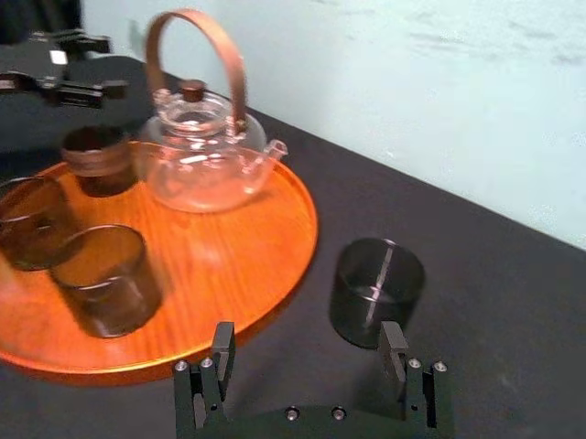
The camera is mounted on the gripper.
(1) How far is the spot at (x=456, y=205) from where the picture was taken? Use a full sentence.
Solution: The spot at (x=456, y=205) appears at a camera distance of 16.6 inches.
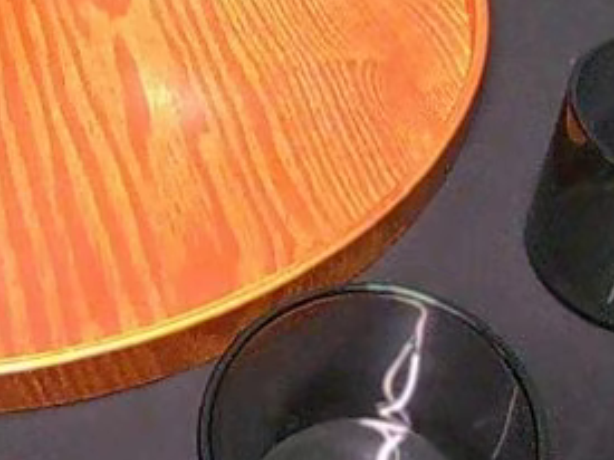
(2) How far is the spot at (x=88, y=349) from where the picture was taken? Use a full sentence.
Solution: The spot at (x=88, y=349) appears at a camera distance of 8.5 inches.
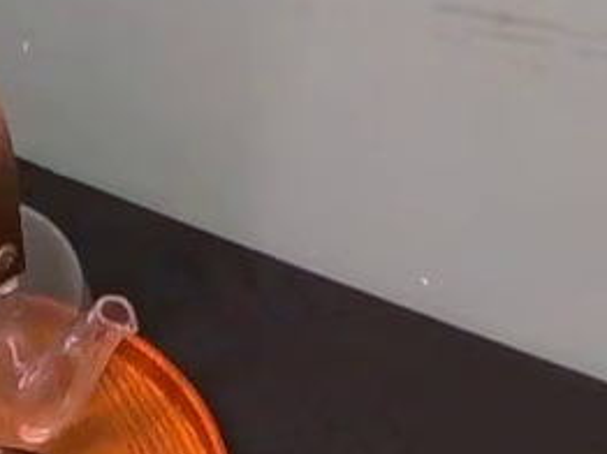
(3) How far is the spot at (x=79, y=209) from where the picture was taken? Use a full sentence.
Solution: The spot at (x=79, y=209) appears at a camera distance of 22.7 inches.
